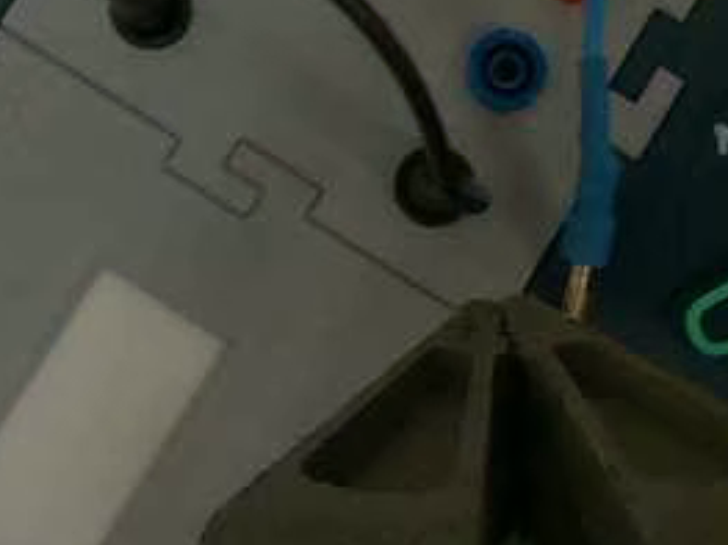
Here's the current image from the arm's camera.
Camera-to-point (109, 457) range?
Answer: approx. 20.3 centimetres
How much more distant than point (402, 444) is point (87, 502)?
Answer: approx. 10.5 centimetres
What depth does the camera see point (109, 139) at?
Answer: approx. 20.2 centimetres
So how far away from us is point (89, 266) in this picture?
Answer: approx. 20.3 centimetres
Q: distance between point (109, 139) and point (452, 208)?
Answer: approx. 5.9 centimetres
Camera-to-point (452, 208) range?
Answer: approx. 19.5 centimetres
